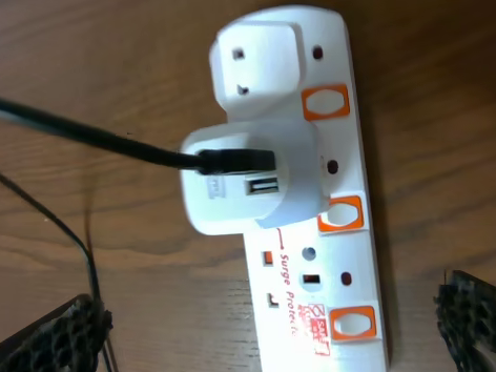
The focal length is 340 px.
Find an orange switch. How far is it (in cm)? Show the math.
Position in the image: (351, 319)
Edge pixels: (331, 326), (375, 321)
Apparent size = sqrt((375 - 331)**2 + (326 - 321)**2) = 44 px
Actual size ~ 2.1 cm
Depth = focal length * actual size / apparent size = 340 * 2.1 / 44 = 16.2 cm
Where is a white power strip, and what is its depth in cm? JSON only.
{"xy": [281, 67], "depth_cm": 16.2}
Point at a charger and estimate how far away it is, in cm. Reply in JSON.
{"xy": [236, 204], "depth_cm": 14.5}
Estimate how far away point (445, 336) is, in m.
0.090
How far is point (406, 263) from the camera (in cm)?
17.2
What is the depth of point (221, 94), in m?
0.176
